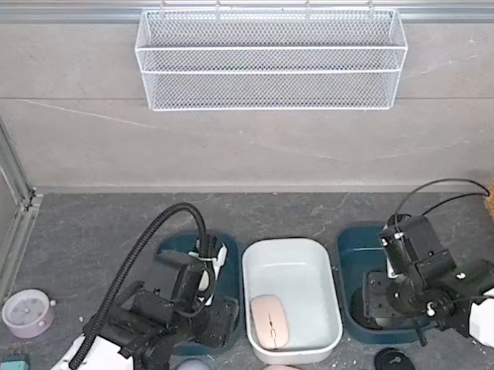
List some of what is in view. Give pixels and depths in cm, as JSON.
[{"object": "white storage box", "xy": [300, 272], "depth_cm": 108.8}]
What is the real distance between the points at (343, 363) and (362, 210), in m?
0.373
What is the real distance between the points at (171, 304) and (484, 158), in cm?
86.4
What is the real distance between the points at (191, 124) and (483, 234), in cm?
65.6
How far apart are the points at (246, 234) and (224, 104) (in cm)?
27.8
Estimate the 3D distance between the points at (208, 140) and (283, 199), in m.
0.208
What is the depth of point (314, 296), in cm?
105.9
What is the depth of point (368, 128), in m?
1.147
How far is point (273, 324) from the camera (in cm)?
98.9
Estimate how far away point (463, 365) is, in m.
0.969
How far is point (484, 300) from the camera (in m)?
0.575
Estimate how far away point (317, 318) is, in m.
1.038
